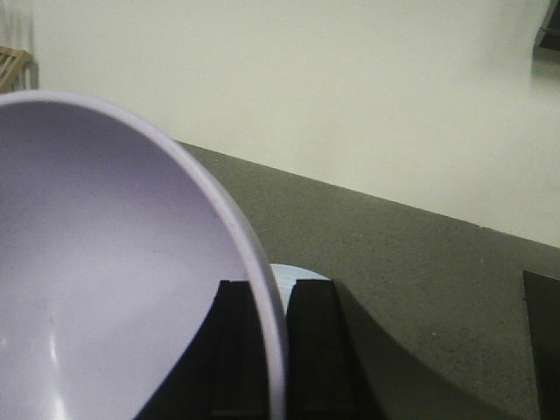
- distance camera to the surface at x=338, y=313 (centimeters): 9.6
- straight-line distance the surface at x=16, y=61 to the surface at x=338, y=313 (centimeters): 107.1
- the surface at x=16, y=61 depth (from camera) (centimeters): 93.9
- range to the surface at x=405, y=31 (centimeters): 65.9
